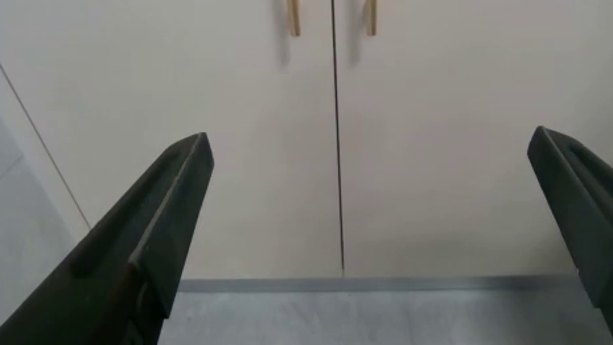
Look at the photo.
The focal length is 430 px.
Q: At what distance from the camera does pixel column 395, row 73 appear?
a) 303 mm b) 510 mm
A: b
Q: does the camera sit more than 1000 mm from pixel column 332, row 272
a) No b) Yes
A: a
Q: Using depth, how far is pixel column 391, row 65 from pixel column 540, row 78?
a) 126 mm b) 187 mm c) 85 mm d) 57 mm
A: b
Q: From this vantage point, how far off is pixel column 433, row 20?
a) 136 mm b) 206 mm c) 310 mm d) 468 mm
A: d
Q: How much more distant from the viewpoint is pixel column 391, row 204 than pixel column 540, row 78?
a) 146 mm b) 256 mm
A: a
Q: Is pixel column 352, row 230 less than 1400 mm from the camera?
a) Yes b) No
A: a
